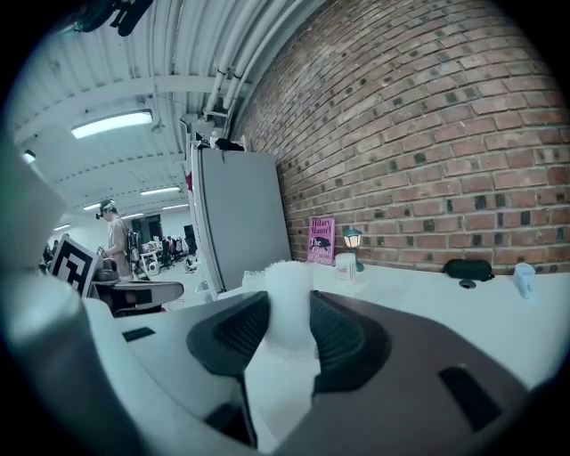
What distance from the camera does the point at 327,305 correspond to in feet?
0.271

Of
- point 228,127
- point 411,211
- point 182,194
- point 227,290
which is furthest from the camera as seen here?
point 182,194

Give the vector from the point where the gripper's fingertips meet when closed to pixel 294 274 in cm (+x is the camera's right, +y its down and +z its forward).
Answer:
(1.3, -1.3, 0.2)

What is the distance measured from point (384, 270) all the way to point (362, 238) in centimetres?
16.8

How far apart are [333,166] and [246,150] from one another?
1140 mm

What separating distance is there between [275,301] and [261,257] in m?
0.755

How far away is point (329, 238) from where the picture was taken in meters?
0.656

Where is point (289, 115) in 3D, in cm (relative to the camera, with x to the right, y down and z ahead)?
(1.4, -78.2, 79.2)

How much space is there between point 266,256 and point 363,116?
90.5 centimetres

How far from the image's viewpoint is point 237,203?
29.69 inches

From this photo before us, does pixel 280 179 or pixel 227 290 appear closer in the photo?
pixel 227 290

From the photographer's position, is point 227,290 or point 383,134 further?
point 227,290

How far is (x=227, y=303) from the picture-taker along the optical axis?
0.077 meters

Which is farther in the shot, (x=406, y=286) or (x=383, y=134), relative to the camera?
(x=383, y=134)

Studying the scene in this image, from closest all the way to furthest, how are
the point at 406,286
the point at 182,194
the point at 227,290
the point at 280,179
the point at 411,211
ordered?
the point at 406,286 → the point at 411,211 → the point at 227,290 → the point at 280,179 → the point at 182,194

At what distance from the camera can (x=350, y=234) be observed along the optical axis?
20.06 inches

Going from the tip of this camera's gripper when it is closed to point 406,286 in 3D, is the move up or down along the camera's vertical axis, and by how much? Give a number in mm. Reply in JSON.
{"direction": "down", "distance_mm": 140}

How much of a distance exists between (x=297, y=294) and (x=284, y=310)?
1.7 centimetres

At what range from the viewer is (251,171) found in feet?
2.655

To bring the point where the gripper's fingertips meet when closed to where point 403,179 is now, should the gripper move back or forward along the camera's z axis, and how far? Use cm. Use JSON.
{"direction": "forward", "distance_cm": 27.6}

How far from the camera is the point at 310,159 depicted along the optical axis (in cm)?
73.5

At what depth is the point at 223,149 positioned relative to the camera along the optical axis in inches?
28.60

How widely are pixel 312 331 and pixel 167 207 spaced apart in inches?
201.44

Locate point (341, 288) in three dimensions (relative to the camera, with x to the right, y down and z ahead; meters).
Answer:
(0.137, 0.156, 0.308)

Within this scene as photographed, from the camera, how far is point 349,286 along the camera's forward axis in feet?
0.993

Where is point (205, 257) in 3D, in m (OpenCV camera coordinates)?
(-0.429, 0.166, 0.634)

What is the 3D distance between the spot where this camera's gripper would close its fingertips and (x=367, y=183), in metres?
0.575
